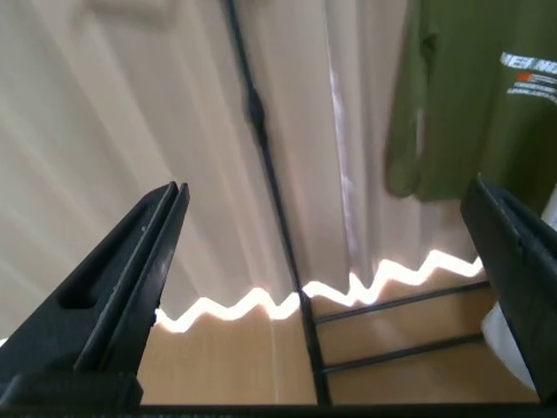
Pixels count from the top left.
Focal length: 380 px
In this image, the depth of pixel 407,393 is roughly 104.1 centimeters.
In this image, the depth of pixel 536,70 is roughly 60.9 centimeters.
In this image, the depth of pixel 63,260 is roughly 112.1 centimeters.
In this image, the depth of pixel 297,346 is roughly 121.8 centimeters.
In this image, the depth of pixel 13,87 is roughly 75.4 centimeters.
